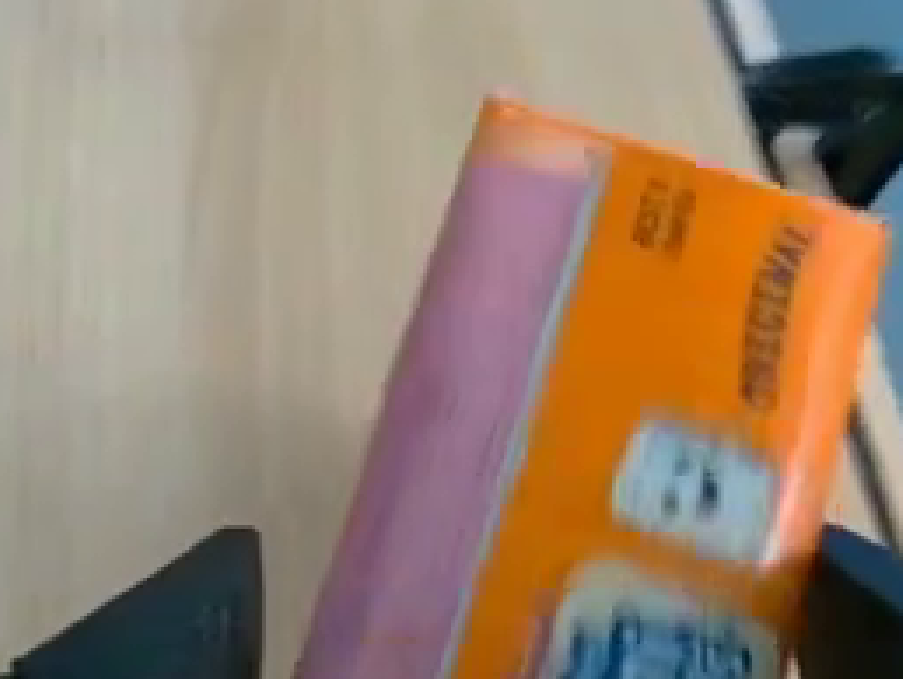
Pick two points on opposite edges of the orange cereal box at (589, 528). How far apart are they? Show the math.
True span ≈ 4.0 cm
Opposite edges: (367, 469), (807, 586)
Span in pixels = √((807 - 367)² + (586 - 469)²) = 455 px
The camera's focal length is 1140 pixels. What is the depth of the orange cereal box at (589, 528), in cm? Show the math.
Depth = focal length × true span / span in pixels = 1140 × 4.0 / 455 = 10.0 cm
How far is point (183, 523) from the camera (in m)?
0.219
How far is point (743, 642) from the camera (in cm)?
9.6
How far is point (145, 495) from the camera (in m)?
0.220
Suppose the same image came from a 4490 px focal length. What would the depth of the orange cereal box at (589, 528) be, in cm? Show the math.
Depth = focal length × true span / span in pixels = 4490 × 4.0 / 455 = 39.5 cm
